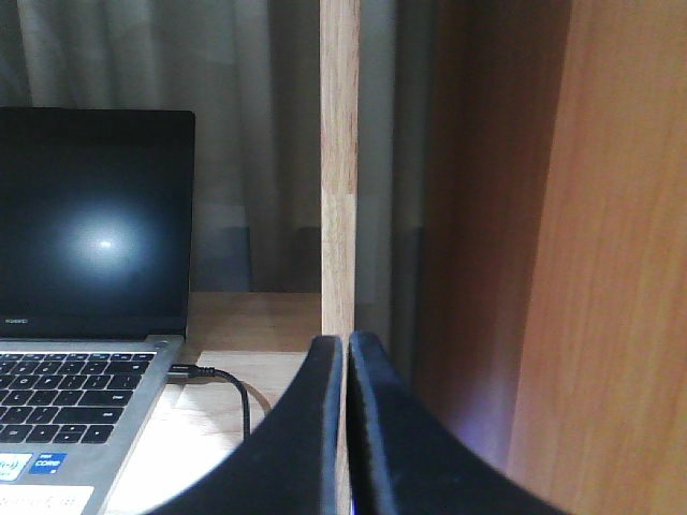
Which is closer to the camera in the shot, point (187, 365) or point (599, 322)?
point (599, 322)

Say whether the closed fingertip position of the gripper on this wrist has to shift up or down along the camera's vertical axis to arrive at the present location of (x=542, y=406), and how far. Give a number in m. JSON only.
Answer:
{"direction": "down", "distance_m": 0.069}

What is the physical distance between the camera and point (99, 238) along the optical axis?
495 mm

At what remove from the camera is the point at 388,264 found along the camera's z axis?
697mm

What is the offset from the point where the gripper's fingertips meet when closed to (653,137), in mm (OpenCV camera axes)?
(166, -87, 170)

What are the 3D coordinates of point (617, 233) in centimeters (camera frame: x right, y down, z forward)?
(16.3, -0.5, 32.1)

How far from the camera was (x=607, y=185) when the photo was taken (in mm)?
326

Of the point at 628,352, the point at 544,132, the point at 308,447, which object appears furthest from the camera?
the point at 544,132

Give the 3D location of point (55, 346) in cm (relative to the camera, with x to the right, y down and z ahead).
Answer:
(-25.5, 9.1, 46.9)

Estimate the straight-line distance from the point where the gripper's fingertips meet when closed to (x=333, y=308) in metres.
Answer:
0.161

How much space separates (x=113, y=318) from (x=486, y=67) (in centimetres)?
42.9

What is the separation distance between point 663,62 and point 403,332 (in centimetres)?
54.5

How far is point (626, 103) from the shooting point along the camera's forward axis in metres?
0.307

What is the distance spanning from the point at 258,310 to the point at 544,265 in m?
0.330

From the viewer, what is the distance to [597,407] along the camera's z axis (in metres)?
0.343

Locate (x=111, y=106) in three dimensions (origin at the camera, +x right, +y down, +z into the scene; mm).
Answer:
(-264, -153, 600)

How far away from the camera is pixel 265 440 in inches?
2.93

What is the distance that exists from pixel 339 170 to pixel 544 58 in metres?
0.210

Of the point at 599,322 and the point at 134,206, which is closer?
the point at 599,322

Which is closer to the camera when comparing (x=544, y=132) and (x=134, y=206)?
(x=544, y=132)

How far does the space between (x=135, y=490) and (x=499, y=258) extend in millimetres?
285

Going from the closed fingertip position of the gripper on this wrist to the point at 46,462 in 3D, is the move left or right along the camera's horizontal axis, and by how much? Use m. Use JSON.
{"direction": "left", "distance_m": 0.192}

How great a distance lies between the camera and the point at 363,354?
0.104m

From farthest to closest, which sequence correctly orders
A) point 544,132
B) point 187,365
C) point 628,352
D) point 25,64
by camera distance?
point 25,64, point 187,365, point 544,132, point 628,352

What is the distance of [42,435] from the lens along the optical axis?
36.2 centimetres

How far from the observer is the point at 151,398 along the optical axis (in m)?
0.401

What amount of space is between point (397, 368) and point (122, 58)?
0.488 metres
